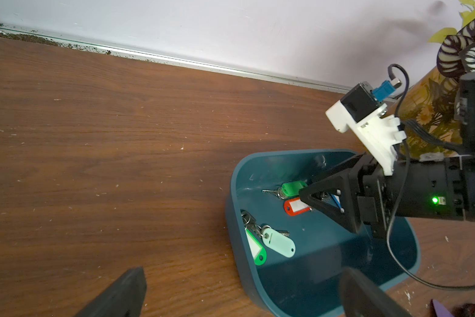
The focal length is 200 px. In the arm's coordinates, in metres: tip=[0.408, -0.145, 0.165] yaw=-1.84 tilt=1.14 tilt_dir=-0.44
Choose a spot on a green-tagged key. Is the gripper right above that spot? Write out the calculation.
Green-tagged key: at (287, 192)
Where the gripper would land: (187, 297)
Gap right in the image ≈ 0.129 m
Gap up in the image ≈ 0.126 m
Image right, in the arm's axes = (cos(yaw), sin(yaw)) = (cos(-1.84), sin(-1.84)) = (-0.266, -0.964)
Image up, in the arm's axes = (-sin(yaw), cos(yaw)) = (0.964, -0.266)
Move = gap right × image right + gap up × image up = 0.129 × (-0.266, -0.964) + 0.126 × (0.964, -0.266) = (0.087, -0.158) m
Goal = tip + move = (0.408, -0.145) + (0.087, -0.158) = (0.495, -0.303) m
Length of the move = √(0.087² + (-0.158)²) = 0.180 m
Lined up (within 0.02 m)? 0.180 ≥ 0.02, so no
